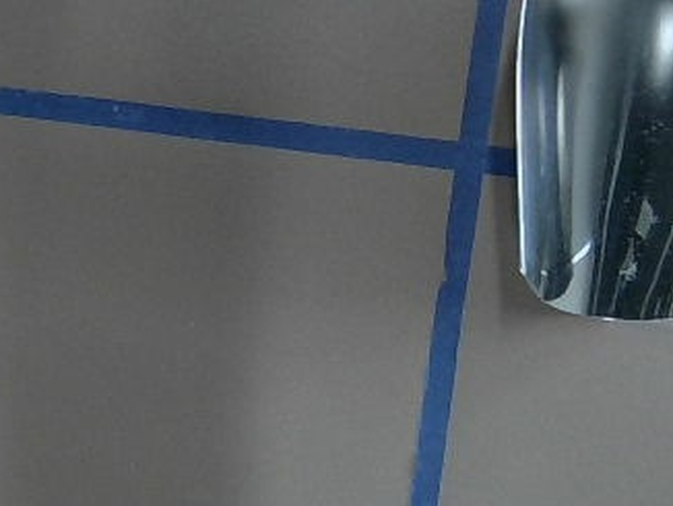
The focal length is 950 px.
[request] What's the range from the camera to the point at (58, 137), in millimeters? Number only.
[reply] 336
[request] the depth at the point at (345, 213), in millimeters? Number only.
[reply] 339
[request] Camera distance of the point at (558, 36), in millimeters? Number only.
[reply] 308
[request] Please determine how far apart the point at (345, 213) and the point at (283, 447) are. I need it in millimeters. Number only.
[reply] 86
